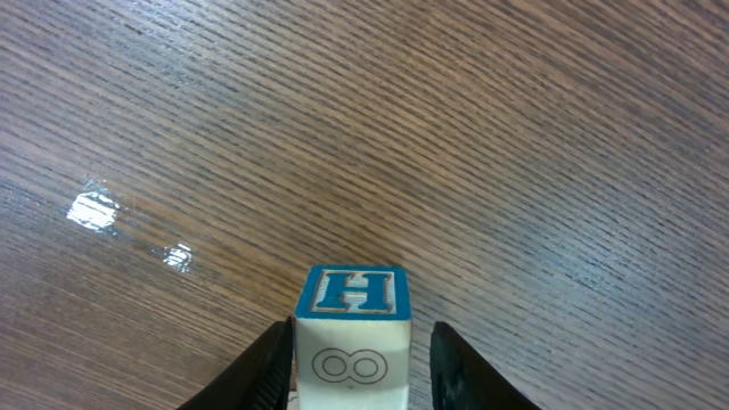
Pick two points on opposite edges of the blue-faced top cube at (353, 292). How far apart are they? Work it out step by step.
Real size ≈ 2.9 cm
Edges: (302, 292), (407, 292)
Size in pixels = 407 - 302 = 105 px
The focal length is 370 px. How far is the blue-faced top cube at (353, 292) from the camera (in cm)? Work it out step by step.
Depth = focal length × real size / size in pixels = 370 × 2.9 / 105 = 10.2 cm
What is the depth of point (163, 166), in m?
0.111
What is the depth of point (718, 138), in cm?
10.5
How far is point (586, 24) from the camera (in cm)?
9.7
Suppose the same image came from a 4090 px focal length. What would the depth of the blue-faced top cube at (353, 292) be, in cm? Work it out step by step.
Depth = focal length × real size / size in pixels = 4090 × 2.9 / 105 = 113.0 cm
